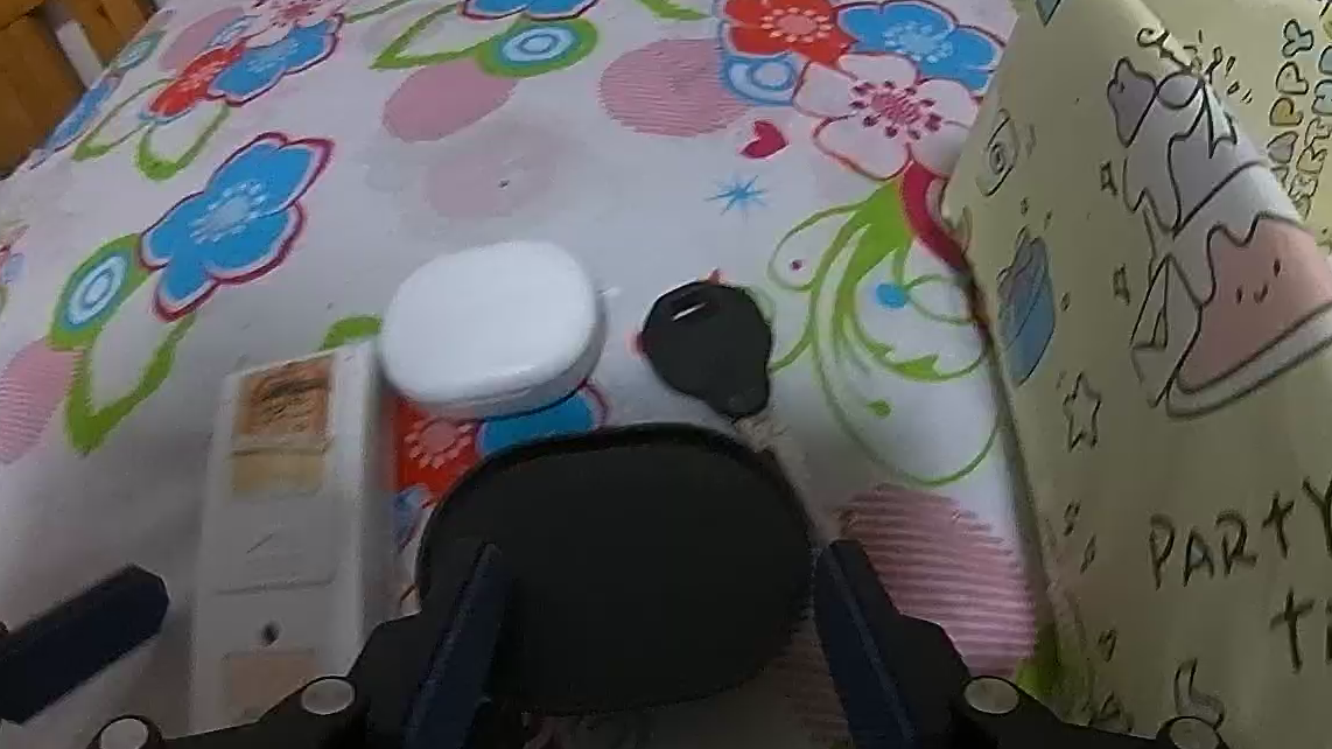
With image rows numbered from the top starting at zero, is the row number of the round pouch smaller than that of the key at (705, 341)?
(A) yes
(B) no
B
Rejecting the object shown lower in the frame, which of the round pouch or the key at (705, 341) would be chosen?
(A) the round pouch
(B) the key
B
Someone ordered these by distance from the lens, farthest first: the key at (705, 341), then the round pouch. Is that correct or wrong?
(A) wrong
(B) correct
B
